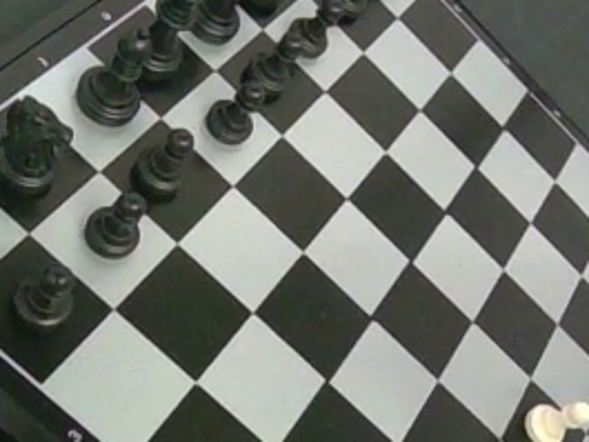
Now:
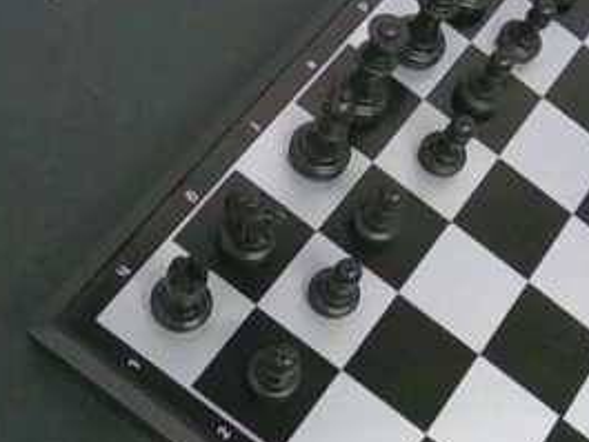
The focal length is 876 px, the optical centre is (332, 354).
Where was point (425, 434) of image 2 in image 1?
[195, 382]
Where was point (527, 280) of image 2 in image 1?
[302, 252]
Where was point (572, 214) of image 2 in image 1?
[346, 199]
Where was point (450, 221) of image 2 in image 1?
[232, 185]
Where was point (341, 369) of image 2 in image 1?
[113, 309]
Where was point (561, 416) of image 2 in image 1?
[327, 380]
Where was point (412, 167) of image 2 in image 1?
[199, 130]
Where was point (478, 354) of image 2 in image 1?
[252, 312]
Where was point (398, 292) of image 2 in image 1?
[178, 243]
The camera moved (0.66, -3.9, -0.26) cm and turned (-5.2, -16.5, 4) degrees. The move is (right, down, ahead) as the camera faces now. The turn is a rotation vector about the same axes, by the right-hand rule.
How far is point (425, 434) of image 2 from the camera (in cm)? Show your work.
Same point in image 1: (195, 382)
Lens distortion: small
Corrected for the turn = (195, 382) rotated by (5.2, 16.5, -4) degrees = (449, 303)
Parallax in y = 303 - 434 = -131 px
Pixels from centre = 303 - 354 = -51 px
Depth = (focal length × move down - pixels from centre × move ahead) / parallax = (876 × (-3.9) - (-51) × (-0.26)) / (-131) = (-3416.4 - 13.26) / (-131) = -3429.66 / (-131) = 26.2 cm
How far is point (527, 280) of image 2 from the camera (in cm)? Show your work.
Same point in image 1: (302, 252)
Lens distortion: small
Corrected for the turn = (302, 252) rotated by (5.2, 16.5, -4) degrees = (550, 159)
Parallax in y = 159 - 280 = -121 px
Pixels from centre = 159 - 354 = -195 px
Depth = (focal length × move down - pixels from centre × move ahead) / parallax = (876 × (-3.9) - (-195) × (-0.26)) / (-121) = (-3416.4 - 50.7) / (-121) = -3467.1 / (-121) = 28.7 cm
